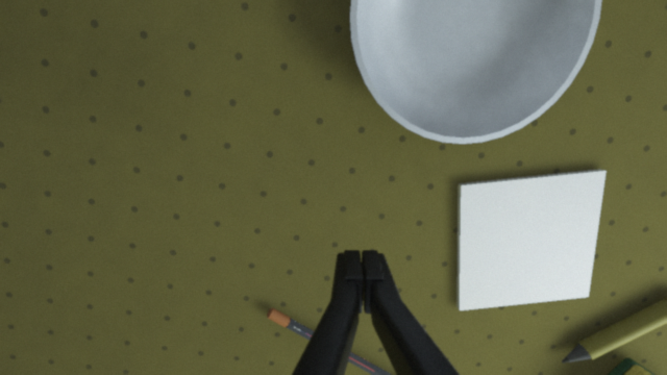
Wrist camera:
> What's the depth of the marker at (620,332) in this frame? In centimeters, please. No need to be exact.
22 cm
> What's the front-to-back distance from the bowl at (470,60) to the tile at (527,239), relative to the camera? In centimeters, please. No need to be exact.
3 cm
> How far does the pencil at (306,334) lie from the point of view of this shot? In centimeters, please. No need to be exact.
22 cm
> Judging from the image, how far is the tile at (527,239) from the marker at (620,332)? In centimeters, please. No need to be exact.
10 cm
